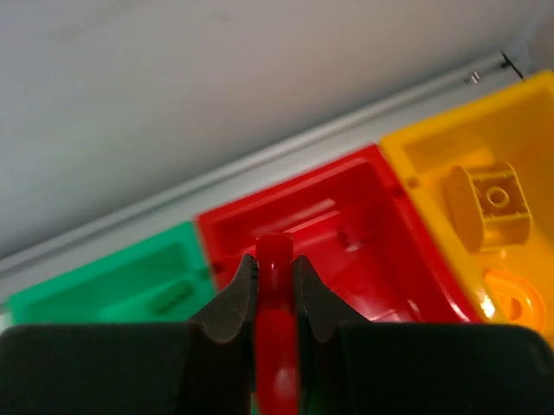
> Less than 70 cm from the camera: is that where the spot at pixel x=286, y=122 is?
yes
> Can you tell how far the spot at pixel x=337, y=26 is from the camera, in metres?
0.239 m
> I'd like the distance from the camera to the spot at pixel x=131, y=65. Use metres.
0.202 m
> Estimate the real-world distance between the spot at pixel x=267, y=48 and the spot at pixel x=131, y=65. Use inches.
3.5 in
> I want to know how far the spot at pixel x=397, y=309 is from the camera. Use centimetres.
24.1 cm
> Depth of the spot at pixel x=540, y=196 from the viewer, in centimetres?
24.2 cm
